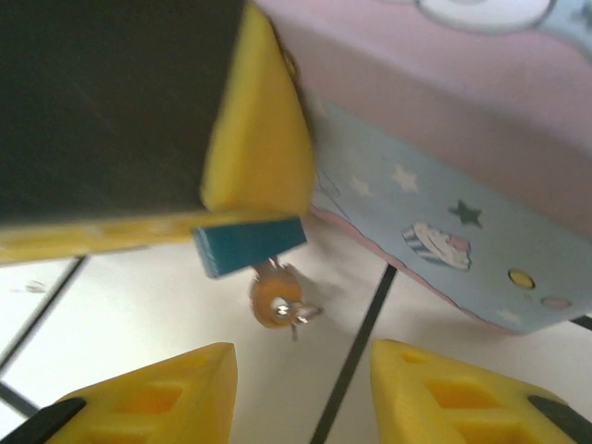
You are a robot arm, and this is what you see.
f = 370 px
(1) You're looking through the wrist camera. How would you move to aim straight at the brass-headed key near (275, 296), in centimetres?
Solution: 0.7 centimetres left / 1.8 centimetres up.
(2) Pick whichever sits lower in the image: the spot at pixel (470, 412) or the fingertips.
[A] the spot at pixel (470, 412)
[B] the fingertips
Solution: [A]
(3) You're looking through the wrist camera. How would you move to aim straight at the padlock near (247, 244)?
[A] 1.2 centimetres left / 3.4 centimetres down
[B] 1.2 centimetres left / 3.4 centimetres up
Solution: [B]
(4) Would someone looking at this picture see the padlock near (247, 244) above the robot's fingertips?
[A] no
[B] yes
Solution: [B]
